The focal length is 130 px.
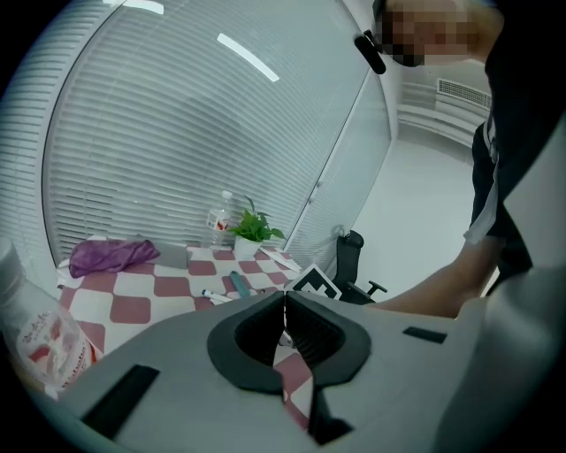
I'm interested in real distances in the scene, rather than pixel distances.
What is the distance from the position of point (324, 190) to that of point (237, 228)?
0.643 meters

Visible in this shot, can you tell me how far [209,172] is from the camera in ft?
1.307

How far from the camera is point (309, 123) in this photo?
1.776 ft

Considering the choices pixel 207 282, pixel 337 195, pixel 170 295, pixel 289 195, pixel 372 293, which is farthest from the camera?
pixel 372 293

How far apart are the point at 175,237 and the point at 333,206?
1046 mm

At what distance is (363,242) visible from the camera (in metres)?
1.470

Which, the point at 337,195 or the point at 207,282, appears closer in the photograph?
the point at 207,282

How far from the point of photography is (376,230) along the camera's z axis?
56.46 inches

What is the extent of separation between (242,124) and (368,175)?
1.383m

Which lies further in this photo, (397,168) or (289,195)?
(397,168)

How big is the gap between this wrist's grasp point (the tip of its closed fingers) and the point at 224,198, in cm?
37.1

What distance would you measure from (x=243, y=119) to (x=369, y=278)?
6.157ft

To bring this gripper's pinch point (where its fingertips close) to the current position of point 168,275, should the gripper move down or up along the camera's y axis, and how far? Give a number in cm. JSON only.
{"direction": "down", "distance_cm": 7.6}

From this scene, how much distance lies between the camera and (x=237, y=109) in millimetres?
347

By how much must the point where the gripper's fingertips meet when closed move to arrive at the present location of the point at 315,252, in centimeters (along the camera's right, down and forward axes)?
(28.6, 20.5, 112.1)

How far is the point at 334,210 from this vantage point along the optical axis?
1.085 meters

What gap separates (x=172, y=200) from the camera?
1.172 ft

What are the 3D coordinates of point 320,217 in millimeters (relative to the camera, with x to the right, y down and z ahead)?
(275, -62, 985)

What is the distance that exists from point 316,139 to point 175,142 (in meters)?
0.617

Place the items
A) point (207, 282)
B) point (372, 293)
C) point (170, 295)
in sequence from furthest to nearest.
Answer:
point (372, 293) → point (207, 282) → point (170, 295)

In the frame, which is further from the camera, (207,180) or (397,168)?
(397,168)

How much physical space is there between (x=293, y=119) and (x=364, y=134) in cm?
80.4

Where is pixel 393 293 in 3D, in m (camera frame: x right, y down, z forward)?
(1.311, 0.814, 1.226)

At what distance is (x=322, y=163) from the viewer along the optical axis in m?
0.722

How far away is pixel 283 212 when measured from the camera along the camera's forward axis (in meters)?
0.708

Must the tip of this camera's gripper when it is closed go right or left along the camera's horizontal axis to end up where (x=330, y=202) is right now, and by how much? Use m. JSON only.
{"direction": "right", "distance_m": 0.344}

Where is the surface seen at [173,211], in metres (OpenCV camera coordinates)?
(-0.372, -0.045, 0.373)
